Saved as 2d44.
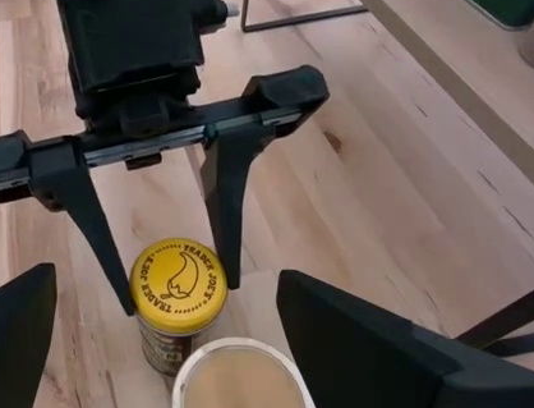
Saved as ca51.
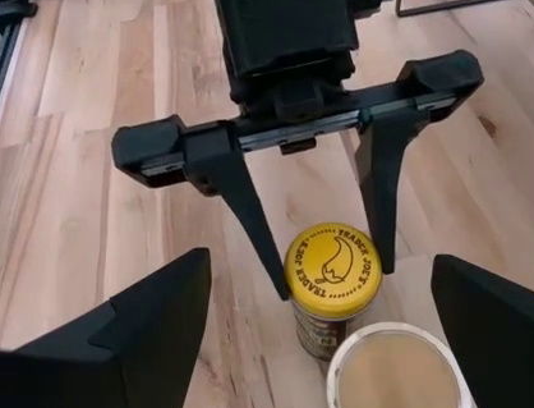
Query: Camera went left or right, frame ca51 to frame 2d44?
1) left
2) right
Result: 2
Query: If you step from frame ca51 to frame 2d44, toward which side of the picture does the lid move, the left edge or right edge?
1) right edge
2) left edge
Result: 2
